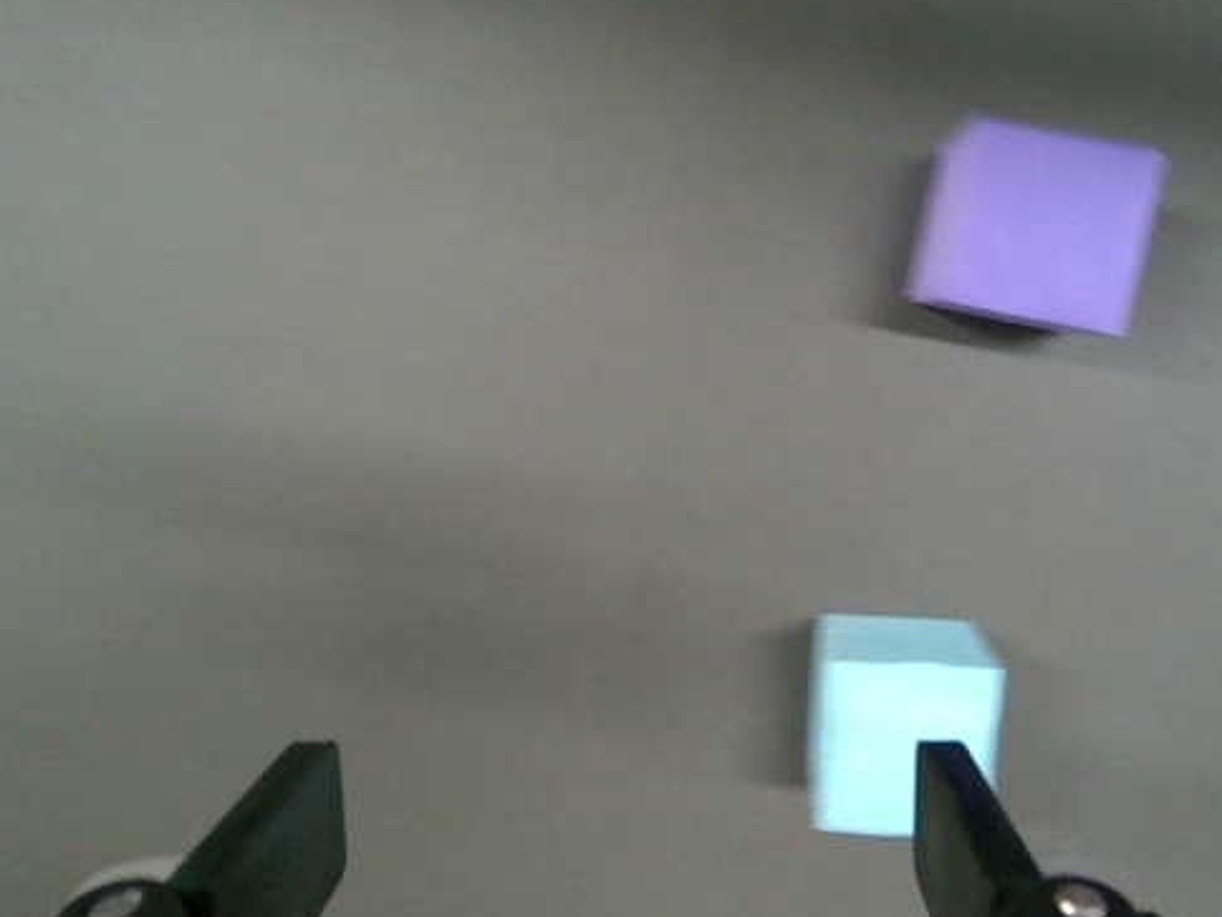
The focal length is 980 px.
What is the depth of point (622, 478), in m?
0.403
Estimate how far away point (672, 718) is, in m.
0.411
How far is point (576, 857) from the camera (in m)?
0.419
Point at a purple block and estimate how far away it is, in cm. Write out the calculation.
Position in the image: (1038, 218)
Edge pixels: (1018, 319), (1054, 133)
Span in the image = √((1054 − 1018)² + (319 − 133)²) = 189 px
Physical span ≈ 6.2 cm
Depth = focal length × physical span ÷ span in the image = 980 × 6.2 ÷ 189 = 32.1 cm
